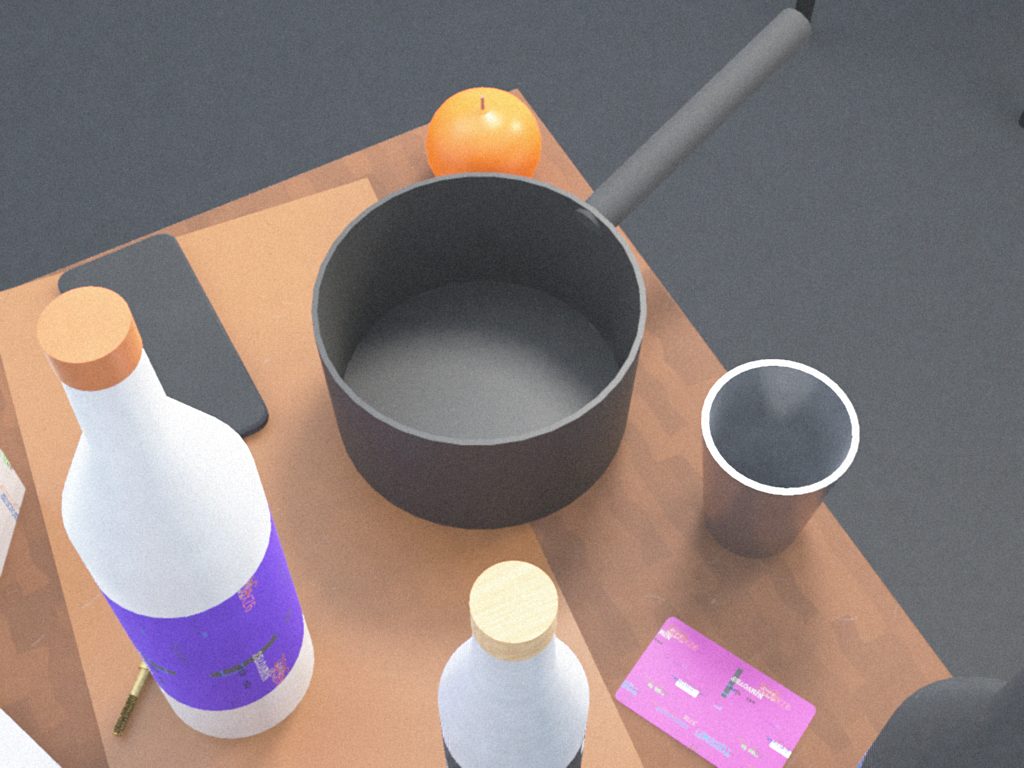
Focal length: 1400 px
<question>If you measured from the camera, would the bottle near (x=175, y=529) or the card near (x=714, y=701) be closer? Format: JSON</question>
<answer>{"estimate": "bottle"}</answer>
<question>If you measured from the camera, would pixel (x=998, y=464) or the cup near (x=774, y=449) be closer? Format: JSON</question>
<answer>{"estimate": "cup near (x=774, y=449)"}</answer>
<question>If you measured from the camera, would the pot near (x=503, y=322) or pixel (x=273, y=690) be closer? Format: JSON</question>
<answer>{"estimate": "pixel (x=273, y=690)"}</answer>
